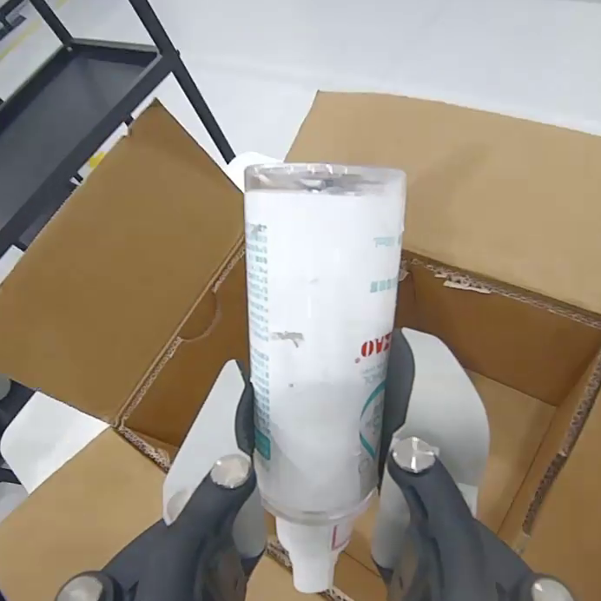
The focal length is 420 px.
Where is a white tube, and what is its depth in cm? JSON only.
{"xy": [322, 226], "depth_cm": 8.3}
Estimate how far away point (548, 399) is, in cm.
38.0
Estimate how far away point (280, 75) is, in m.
1.85
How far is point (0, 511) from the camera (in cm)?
126.7
